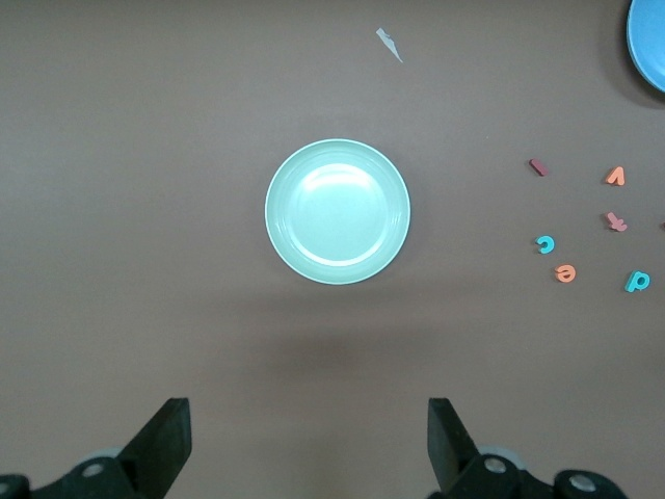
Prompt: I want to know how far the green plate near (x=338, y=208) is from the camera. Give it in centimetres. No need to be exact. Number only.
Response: 56

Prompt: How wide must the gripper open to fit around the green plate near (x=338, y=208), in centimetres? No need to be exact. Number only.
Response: 20

